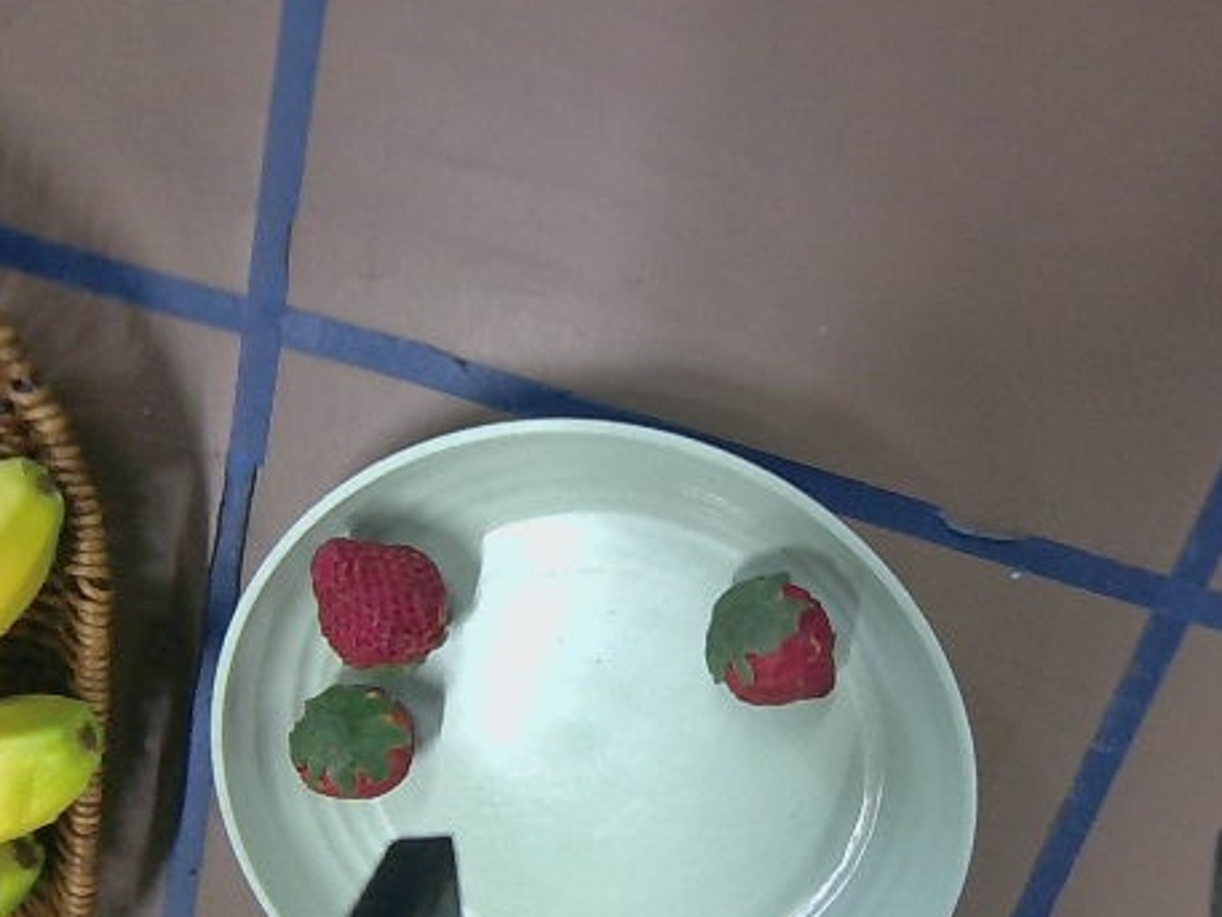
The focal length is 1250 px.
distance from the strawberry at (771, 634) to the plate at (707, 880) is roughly 8.5 cm
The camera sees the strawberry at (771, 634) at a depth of 29.4 cm.
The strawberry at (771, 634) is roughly 3.2 cm across.
